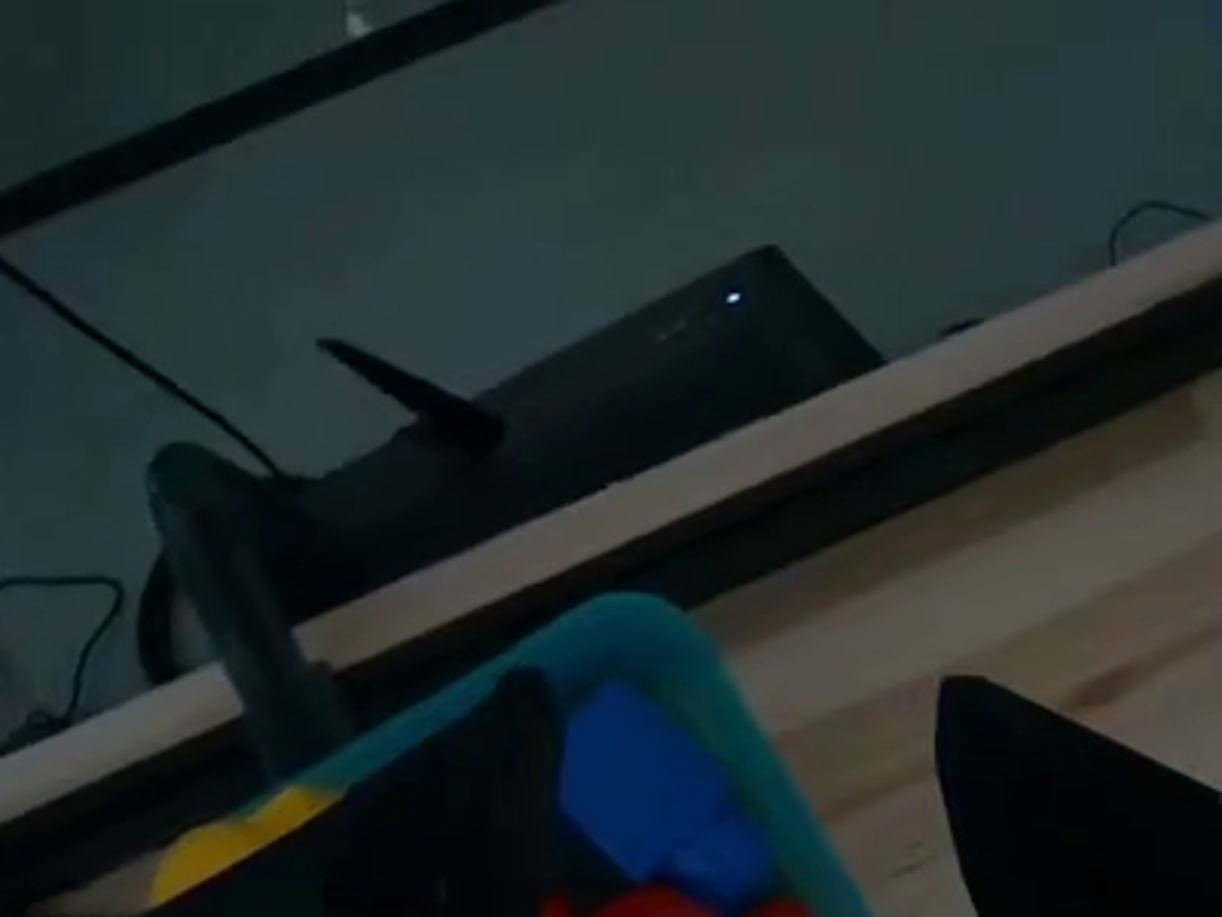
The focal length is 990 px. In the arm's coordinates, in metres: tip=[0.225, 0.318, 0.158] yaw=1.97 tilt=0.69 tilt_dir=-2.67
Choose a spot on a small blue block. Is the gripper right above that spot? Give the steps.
Small blue block: pixel (643, 787)
Where the gripper would land: (752, 817)
Offset right in the picture ≈ -0.024 m
Offset up in the picture ≈ 0.007 m
Picture right, in the arm's axes = (cos(yaw), sin(yaw)) = (cos(1.97), sin(1.97)) = (-0.389, 0.921)
Picture up, in the arm's axes = (-sin(yaw), cos(yaw)) = (-0.921, -0.389)
Move = offset right * picture right + offset up * picture up = -0.024 * (-0.389, 0.921) + 0.007 * (-0.921, -0.389) = (0.003, -0.025) m
Goal = tip + move = (0.225, 0.318) + (0.003, -0.025) = (0.228, 0.293) m
Distance to move = sqrt(0.003^2 + (-0.025)^2) = 0.025 m
Lined up (within 0.02 m)? 0.025 >= 0.02, so no
